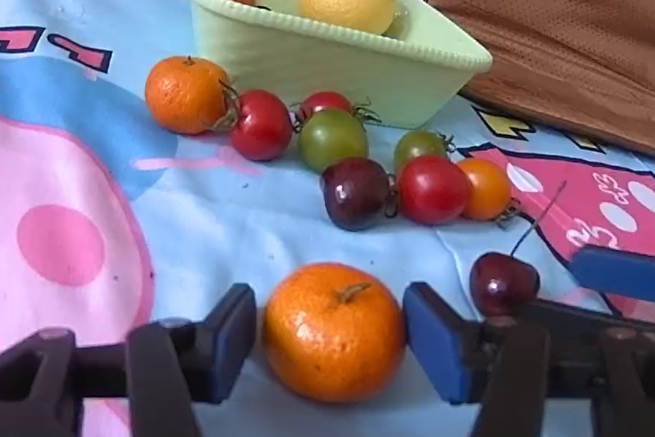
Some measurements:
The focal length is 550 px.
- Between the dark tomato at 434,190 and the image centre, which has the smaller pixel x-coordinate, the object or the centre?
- The centre
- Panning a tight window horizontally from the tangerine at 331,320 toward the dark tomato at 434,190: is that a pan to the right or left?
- Right
